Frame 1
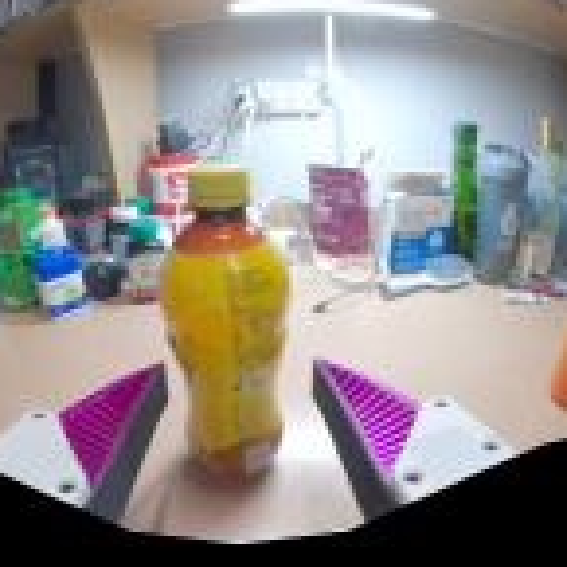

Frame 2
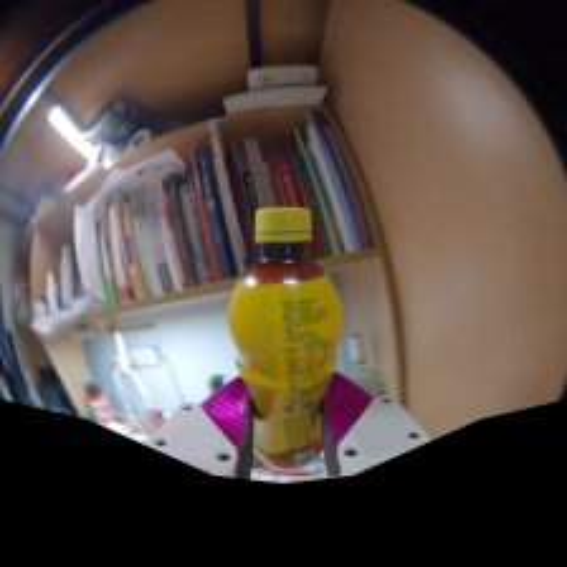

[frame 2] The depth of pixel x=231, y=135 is 412 millimetres.
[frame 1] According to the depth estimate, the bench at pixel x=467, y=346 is 364 millimetres from the camera.
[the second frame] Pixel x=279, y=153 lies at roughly 438 millimetres from the camera.
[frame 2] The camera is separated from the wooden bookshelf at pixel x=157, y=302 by 335 millimetres.
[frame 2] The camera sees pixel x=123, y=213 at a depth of 376 millimetres.
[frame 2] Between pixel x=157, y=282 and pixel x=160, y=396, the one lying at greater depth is pixel x=160, y=396.
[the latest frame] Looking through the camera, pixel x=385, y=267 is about 369 millimetres away.
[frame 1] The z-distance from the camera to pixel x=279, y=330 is 171 millimetres.
